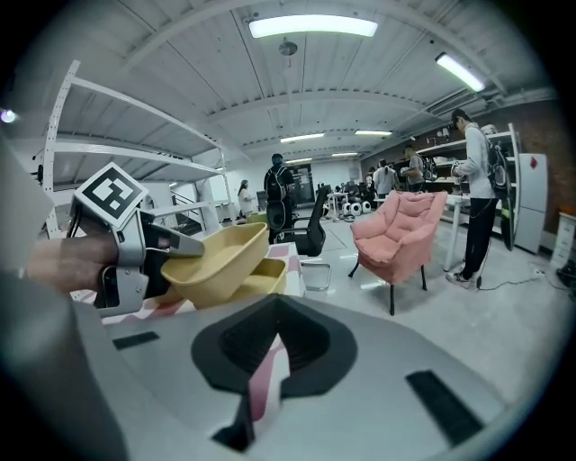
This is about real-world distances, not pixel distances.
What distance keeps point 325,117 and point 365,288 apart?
158.04 inches

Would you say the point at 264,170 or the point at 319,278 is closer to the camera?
the point at 319,278

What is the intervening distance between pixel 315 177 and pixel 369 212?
251.1cm

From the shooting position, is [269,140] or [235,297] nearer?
[235,297]

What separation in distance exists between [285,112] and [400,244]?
3.498 m

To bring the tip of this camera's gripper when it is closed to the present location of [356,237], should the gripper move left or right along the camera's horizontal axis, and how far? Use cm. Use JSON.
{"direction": "right", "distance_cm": 71.9}

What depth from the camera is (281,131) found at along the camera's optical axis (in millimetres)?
3535

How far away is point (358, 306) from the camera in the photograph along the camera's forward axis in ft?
3.286

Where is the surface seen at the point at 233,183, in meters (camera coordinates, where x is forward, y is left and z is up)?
(5.360, 1.952, 1.951)

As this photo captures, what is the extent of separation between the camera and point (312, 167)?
519.6 centimetres

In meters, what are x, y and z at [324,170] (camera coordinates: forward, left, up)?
(5.149, -1.804, 2.422)

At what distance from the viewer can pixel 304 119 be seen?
2985 millimetres

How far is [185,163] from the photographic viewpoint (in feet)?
3.590

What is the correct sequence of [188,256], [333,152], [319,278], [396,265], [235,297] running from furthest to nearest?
[333,152], [319,278], [396,265], [235,297], [188,256]

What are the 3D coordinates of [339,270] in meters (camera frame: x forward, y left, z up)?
(1.566, -0.736, -0.505)

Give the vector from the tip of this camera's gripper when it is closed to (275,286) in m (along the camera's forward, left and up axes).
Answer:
(0.095, 0.000, -0.035)

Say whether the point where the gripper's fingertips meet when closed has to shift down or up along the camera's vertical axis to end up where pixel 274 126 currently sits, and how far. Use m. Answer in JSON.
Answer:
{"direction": "up", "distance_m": 2.898}

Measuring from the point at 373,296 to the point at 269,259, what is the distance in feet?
4.278

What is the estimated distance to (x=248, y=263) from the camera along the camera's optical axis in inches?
6.82

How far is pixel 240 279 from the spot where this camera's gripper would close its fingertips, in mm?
72

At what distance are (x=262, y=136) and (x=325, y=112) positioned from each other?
1975mm

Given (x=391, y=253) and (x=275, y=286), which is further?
(x=391, y=253)

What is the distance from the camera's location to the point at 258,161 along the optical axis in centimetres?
508.7

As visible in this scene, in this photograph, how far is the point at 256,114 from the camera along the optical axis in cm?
253.0

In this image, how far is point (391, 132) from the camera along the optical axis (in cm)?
296.8

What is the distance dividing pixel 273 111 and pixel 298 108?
580 mm

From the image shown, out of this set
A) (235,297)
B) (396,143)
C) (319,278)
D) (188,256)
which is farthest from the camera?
(396,143)
